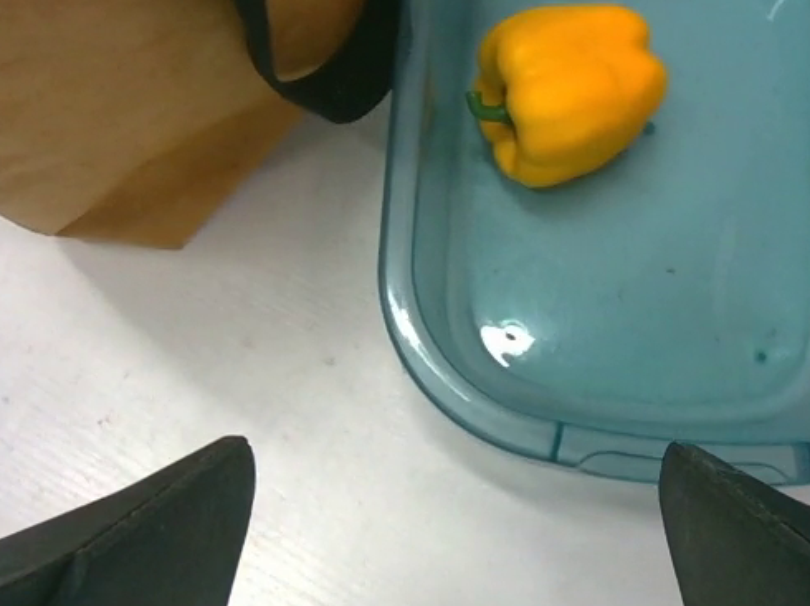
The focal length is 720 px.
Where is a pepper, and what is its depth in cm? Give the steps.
Pixel: (569, 89)
Edges: (480, 124), (652, 51)
Size in pixels = √((652 - 480)² + (124 - 51)²) = 187 px
Physical size ≈ 8.5 cm
Distance from the camera = focal length × physical size / size in pixels = 720 × 8.5 / 187 = 32.7 cm
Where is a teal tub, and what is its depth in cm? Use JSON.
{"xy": [700, 301], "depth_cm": 37.2}
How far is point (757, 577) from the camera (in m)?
0.10
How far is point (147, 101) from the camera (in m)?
0.26
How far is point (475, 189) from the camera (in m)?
0.38
